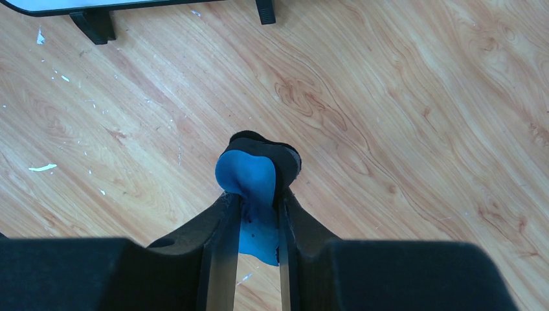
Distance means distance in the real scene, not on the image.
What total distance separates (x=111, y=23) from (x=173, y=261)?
0.285m

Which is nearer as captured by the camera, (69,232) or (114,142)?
(114,142)

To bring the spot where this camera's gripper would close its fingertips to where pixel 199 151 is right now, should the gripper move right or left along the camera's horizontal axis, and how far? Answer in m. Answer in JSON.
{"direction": "left", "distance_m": 0.070}

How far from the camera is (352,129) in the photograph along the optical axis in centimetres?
27.4

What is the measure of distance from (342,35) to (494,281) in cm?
25.5

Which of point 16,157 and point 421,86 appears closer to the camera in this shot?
point 421,86

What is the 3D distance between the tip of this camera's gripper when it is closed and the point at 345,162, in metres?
0.157

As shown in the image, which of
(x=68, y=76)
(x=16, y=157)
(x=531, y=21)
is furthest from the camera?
(x=16, y=157)

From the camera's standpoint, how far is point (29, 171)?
311 millimetres

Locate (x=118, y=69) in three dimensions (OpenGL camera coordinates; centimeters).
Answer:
(-15.3, 8.5, -27.5)

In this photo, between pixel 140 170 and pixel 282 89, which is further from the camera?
pixel 140 170

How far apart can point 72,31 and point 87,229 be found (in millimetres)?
218

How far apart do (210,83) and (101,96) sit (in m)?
0.116

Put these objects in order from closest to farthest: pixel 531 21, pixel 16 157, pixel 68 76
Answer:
pixel 531 21
pixel 68 76
pixel 16 157

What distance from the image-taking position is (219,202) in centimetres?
11.7

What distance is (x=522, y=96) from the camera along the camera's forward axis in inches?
10.01

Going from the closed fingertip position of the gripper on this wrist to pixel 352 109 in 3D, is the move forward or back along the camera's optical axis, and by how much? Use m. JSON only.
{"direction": "forward", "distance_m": 0.120}

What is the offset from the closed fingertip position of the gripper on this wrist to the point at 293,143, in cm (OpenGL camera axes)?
(2.8, 3.0, -13.4)

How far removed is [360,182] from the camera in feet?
0.945

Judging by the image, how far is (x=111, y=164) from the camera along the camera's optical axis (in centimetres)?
30.2

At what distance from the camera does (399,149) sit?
0.276 m

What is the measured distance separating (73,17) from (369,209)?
13.02 inches

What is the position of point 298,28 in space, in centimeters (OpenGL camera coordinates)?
(2.4, 11.4, -25.3)

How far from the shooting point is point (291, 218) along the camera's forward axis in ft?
0.322

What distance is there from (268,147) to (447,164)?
0.233 meters

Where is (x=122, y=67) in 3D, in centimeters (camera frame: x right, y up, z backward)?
(-14.9, 8.6, -27.5)

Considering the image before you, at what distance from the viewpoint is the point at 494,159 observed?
0.890 ft
